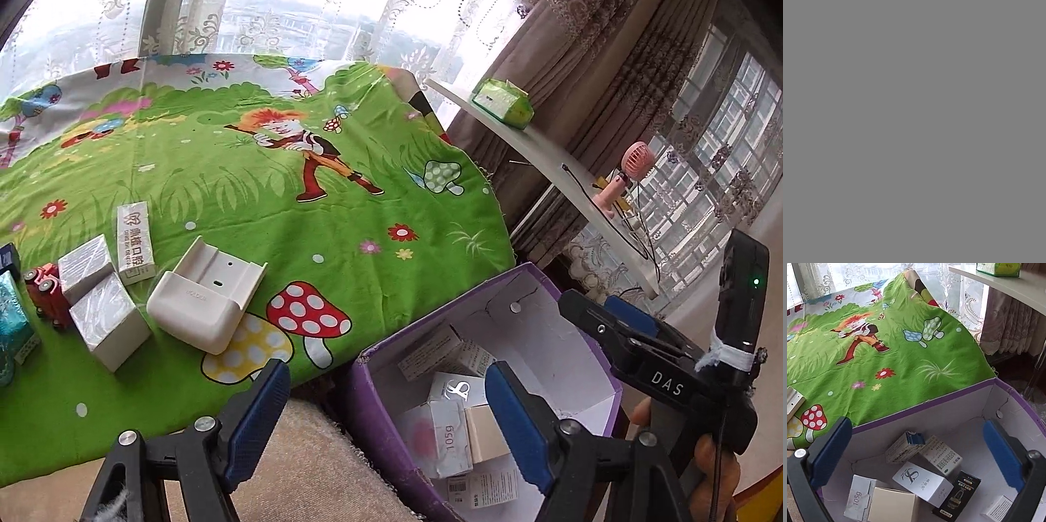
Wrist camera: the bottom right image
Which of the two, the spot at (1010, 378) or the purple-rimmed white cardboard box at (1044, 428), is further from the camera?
The spot at (1010, 378).
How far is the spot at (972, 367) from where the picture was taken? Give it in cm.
28 centimetres.
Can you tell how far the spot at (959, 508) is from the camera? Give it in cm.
20 centimetres.
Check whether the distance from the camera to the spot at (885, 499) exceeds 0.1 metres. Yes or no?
Yes.
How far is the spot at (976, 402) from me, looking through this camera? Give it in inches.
11 inches.
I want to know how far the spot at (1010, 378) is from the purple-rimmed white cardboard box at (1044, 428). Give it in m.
0.95 metres.
